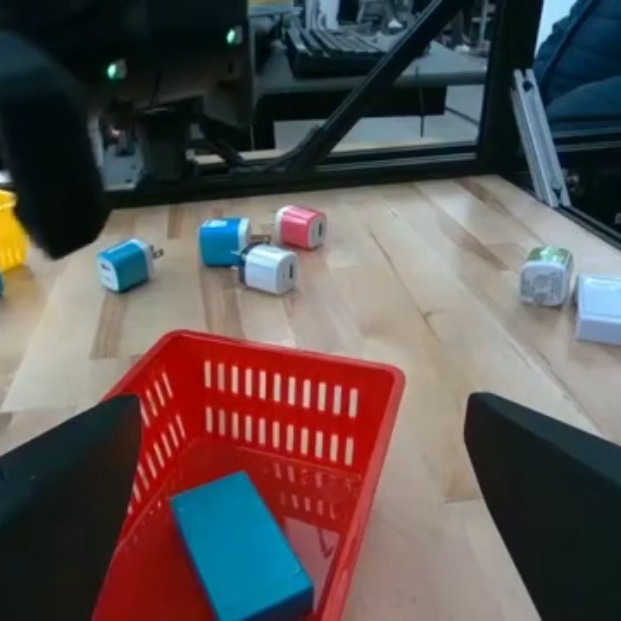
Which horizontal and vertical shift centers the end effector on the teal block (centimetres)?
Left 2 cm / down 10 cm.
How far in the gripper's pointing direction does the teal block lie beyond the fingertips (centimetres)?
7 cm.
